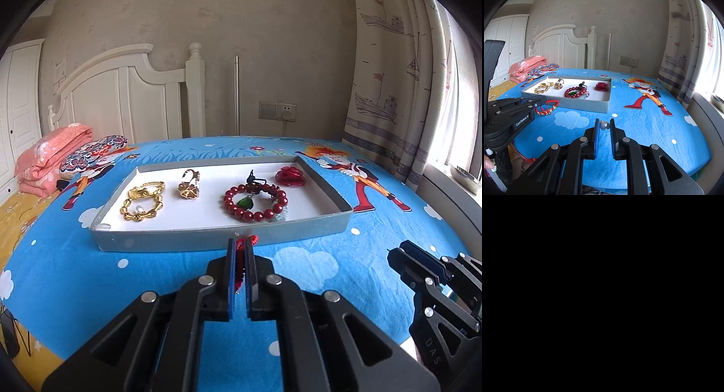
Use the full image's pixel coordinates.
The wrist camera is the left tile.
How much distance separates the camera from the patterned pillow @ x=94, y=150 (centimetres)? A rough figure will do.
Approximately 58 centimetres.

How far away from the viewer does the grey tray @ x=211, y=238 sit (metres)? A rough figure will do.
Approximately 0.17 metres.

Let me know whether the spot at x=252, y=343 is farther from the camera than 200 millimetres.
No.

